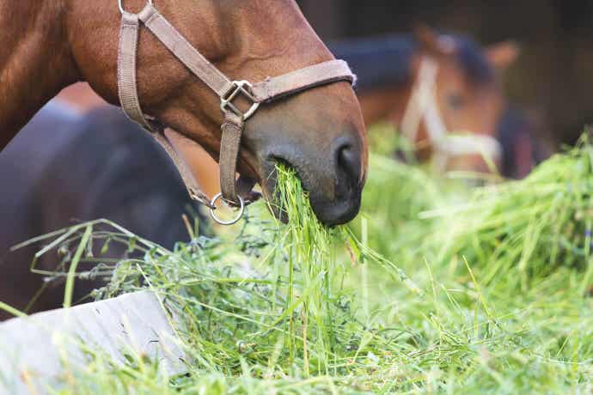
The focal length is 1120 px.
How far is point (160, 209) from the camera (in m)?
1.791
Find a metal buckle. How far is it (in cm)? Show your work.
Position in the image: (234, 94)
Edges: (231, 82), (248, 118)
Size in pixels = √((248 − 231)² + (118 − 82)²) = 40 px
Actual size ≈ 5.3 cm
Distance = focal length × actual size / size in pixels = 1120 × 5.3 / 40 = 148.4 cm
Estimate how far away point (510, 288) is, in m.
1.753
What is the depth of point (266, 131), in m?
1.511
